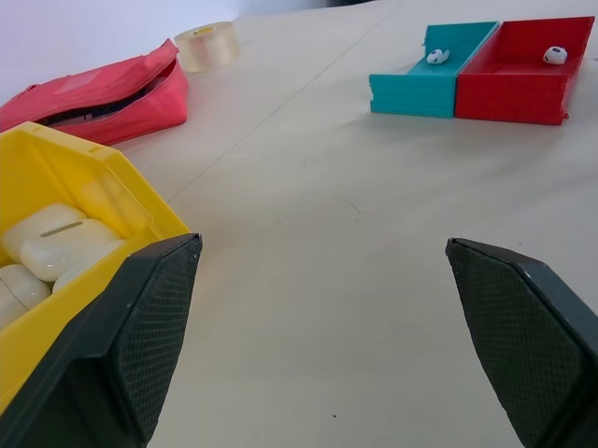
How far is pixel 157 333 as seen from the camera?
0.069 meters

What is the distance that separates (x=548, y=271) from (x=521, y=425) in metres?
0.030

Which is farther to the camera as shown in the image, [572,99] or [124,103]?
[124,103]

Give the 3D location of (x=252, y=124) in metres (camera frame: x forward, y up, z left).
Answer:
(0.435, 0.121, 0.055)

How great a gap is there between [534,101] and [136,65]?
409mm

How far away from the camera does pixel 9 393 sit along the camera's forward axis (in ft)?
0.503

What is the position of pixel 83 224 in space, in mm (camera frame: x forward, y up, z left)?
(253, 2, 150)

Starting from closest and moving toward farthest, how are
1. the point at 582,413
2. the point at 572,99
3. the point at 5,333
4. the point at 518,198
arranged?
the point at 582,413
the point at 5,333
the point at 518,198
the point at 572,99

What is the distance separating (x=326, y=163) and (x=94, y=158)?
18.2 centimetres

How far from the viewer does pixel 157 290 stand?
0.230 ft

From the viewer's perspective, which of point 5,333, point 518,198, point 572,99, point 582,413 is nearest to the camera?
point 582,413

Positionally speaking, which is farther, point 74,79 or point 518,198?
point 74,79

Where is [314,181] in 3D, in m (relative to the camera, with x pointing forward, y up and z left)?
(0.304, 0.037, -0.012)

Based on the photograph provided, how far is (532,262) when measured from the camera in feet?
0.245

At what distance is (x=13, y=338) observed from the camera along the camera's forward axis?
0.152 m

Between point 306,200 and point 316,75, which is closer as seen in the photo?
point 306,200

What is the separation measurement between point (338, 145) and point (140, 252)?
28.4 cm

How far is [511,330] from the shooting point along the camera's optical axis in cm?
7.2

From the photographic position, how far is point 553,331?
0.202 ft

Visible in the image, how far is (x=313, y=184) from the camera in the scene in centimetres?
30.2

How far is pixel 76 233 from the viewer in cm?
24.7

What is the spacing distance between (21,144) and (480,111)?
36.1 centimetres

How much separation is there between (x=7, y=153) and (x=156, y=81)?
0.215m
